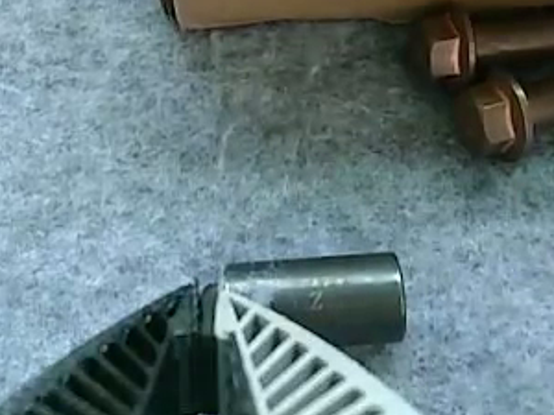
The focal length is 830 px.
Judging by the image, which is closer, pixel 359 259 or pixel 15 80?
pixel 359 259

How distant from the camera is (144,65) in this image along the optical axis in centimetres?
19.1

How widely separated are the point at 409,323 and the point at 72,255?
0.071 meters

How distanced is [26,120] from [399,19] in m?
0.088

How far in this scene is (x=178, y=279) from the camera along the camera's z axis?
0.173 meters

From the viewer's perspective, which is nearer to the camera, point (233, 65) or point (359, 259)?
point (359, 259)

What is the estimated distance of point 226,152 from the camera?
0.600 feet

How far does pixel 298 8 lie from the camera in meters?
0.185

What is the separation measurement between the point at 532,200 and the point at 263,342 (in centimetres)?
8.7

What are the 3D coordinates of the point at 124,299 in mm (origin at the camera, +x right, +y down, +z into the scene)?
(-32, 19, 172)

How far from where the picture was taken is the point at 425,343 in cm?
16.9

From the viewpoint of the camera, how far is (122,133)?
7.27 inches

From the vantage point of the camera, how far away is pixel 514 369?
0.548ft

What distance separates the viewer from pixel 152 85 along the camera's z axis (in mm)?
189

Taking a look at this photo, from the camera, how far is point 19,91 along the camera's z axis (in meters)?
0.189

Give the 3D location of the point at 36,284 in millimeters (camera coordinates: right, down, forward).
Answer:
(-50, 16, 173)

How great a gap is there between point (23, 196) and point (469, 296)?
0.097 meters

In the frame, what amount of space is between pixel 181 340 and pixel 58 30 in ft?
0.342

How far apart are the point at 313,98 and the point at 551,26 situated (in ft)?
0.177

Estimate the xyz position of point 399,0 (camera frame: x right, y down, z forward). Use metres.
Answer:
(0.027, -0.046, 0.184)
